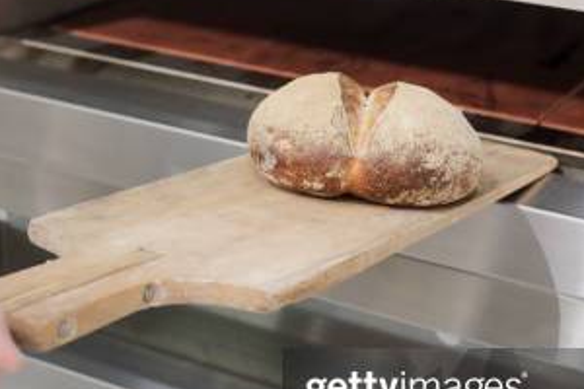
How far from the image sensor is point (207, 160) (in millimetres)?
953

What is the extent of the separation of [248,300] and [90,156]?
1.13 feet

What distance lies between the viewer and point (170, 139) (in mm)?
966

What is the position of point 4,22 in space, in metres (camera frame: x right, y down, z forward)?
(-0.26, -0.16, 1.17)

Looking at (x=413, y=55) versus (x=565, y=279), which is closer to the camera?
(x=565, y=279)

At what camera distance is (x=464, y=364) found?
3.07 ft

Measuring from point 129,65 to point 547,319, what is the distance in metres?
0.42

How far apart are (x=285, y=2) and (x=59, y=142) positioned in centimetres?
31

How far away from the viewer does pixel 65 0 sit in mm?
1212

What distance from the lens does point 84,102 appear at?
1.02m

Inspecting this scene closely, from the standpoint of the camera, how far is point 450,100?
100 centimetres

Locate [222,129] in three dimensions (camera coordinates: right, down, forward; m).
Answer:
(-0.05, -0.05, 0.96)

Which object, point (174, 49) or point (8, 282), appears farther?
point (174, 49)

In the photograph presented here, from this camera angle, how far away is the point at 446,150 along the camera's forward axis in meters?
0.80

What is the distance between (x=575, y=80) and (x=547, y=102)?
5 cm

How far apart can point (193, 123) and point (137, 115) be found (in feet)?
0.16

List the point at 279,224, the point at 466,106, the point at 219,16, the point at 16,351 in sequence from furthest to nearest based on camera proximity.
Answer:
the point at 219,16 → the point at 466,106 → the point at 279,224 → the point at 16,351

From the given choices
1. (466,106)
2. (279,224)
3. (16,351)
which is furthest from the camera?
(466,106)

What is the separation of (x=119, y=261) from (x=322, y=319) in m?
0.31

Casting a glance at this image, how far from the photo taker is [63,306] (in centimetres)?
66

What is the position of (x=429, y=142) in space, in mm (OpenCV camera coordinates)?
(84, -32, 804)

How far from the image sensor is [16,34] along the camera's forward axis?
3.84 ft

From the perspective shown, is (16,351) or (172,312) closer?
(16,351)
